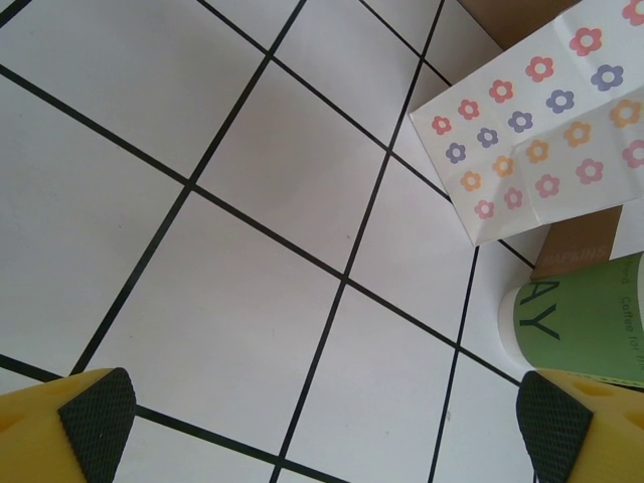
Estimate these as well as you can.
Query: distance camera the point at 484,216
I need it in millimeters. No need to be exact. Reply in plain English.
Result: About 286mm.
Query: Between the point at 230,275 and the point at 468,116, which is nearer the lens? Reply in plain English.
Result: The point at 230,275 is the nearer one.
Query: camera to the point at 86,425 distance pls
I need it in millimeters. No need to be exact. Reply in plain English.
Result: 78mm, roughly.
Query: how far away is the point at 595,230 from the camera in this shot
I need it in millimeters. No need to be exact. Reply in plain English.
Result: Roughly 315mm from the viewpoint.
Query: Give me the range from the camera to the point at 308,341. I need it in millimeters. No need to be exact. Reply in plain English.
Result: Roughly 212mm.
Query: Taking 400mm as the threshold, is the point at 249,196 beyond it from the camera? Yes or no?
Result: no
